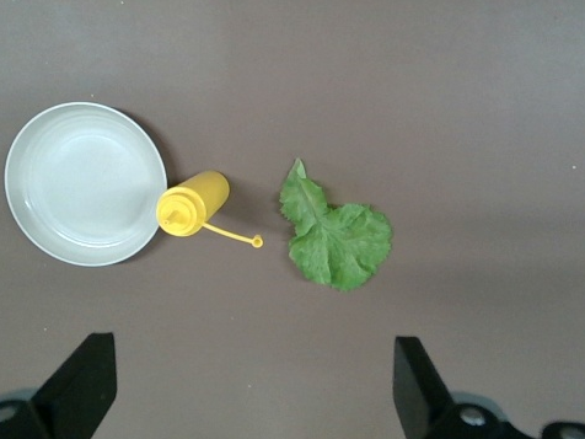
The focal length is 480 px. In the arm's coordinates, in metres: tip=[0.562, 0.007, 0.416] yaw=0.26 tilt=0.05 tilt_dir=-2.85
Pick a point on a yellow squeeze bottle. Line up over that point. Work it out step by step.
Yellow squeeze bottle: at (187, 205)
Where the gripper would land: (294, 184)
Gap right in the image ≈ -0.094 m
Gap up in the image ≈ -0.001 m
Image right, in the arm's axes = (cos(yaw), sin(yaw)) = (cos(0.26), sin(0.26)) = (0.966, 0.257)
Image up, in the arm's axes = (-sin(yaw), cos(yaw)) = (-0.257, 0.966)
Move = gap right × image right + gap up × image up = -0.094 × (0.966, 0.257) + (-0.001) × (-0.257, 0.966) = (-0.091, -0.025) m
New position = tip + move = (0.562, 0.007) + (-0.091, -0.025) = (0.471, -0.018) m
Length of the move = √((-0.091)² + (-0.025)²) = 0.094 m
Lined up already (within 0.02 m)? 0.094 ≥ 0.02, so no
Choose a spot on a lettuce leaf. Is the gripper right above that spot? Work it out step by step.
Lettuce leaf: at (341, 245)
Where the gripper would land: (294, 184)
Gap right in the image ≈ 0.055 m
Gap up in the image ≈ -0.074 m
Image right, in the arm's axes = (cos(yaw), sin(yaw)) = (cos(0.26), sin(0.26)) = (0.966, 0.257)
Image up, in the arm's axes = (-sin(yaw), cos(yaw)) = (-0.257, 0.966)
Move = gap right × image right + gap up × image up = 0.055 × (0.966, 0.257) + (-0.074) × (-0.257, 0.966) = (0.072, -0.057) m
New position = tip + move = (0.562, 0.007) + (0.072, -0.057) = (0.634, -0.050) m
Length of the move = √(0.072² + (-0.057)²) = 0.092 m
Lined up (within 0.02 m)? 0.092 ≥ 0.02, so no
